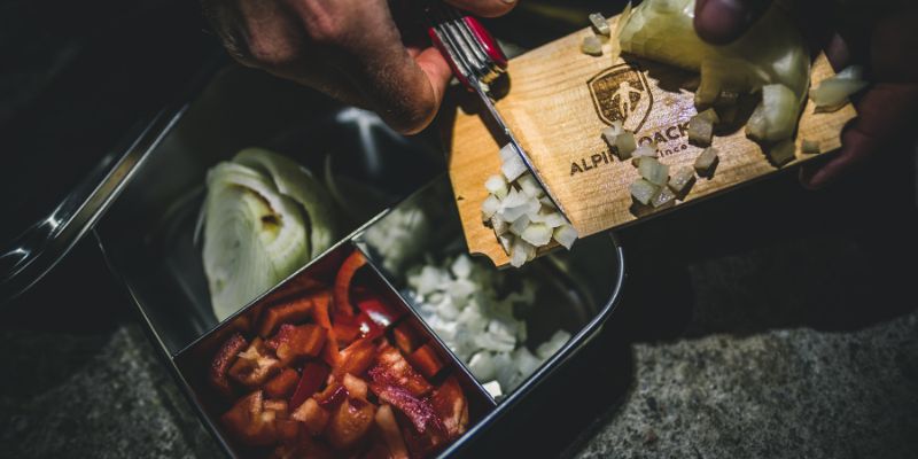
Q1. the sliced onion near (x=773, y=115) how wide
A1. 1.7 centimetres

Q2. For a two-finger grasp, how wide is the wooden cutting board near (x=580, y=152)?
A2. 8.4 centimetres

Q3. What would the wooden cutting board near (x=580, y=152) measure tip to tip?
A3. 17.3 centimetres

Q4. Any idea how far the sliced onion near (x=773, y=115) is from the red pepper piece near (x=410, y=407)?
A4. 18.2 centimetres

